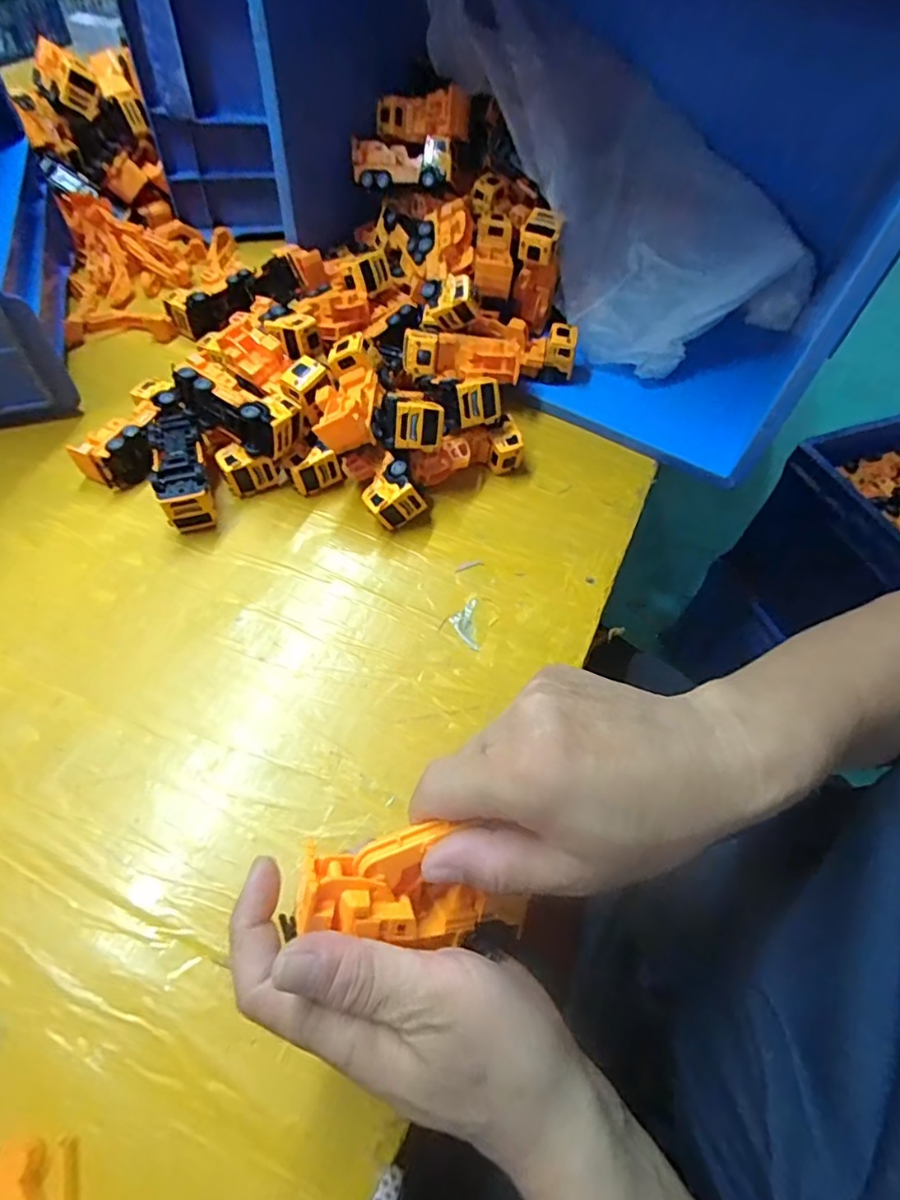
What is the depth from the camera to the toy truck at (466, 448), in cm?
49.9
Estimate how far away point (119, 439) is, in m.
0.47
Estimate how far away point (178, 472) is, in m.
0.45
